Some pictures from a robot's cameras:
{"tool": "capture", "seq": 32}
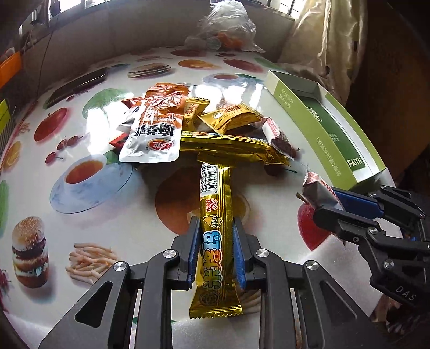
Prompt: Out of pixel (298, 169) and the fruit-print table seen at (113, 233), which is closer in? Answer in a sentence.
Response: Comparing pixel (298, 169) and the fruit-print table seen at (113, 233), the smaller distance from the camera belongs to the fruit-print table seen at (113, 233).

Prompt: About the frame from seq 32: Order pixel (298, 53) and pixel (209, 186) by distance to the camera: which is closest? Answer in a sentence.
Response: Comparing pixel (298, 53) and pixel (209, 186), the smaller distance from the camera belongs to pixel (209, 186).

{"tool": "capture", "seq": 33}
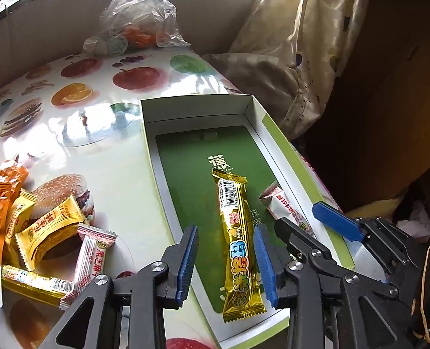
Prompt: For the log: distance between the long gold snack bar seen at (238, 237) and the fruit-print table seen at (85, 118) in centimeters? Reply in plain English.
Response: Straight-line distance, the long gold snack bar seen at (238, 237) to the fruit-print table seen at (85, 118): 23.4 cm.

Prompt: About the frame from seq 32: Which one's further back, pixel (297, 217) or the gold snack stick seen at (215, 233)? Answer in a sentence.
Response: When pixel (297, 217) and the gold snack stick seen at (215, 233) are compared by camera distance, the farther is pixel (297, 217).

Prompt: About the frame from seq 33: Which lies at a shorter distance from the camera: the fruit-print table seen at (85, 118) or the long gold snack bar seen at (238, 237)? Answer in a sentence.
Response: Of the fruit-print table seen at (85, 118) and the long gold snack bar seen at (238, 237), the camera is closer to the long gold snack bar.

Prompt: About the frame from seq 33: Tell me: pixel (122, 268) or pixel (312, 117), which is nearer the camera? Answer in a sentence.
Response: Comparing pixel (122, 268) with pixel (312, 117), the nearer to the camera is pixel (122, 268).

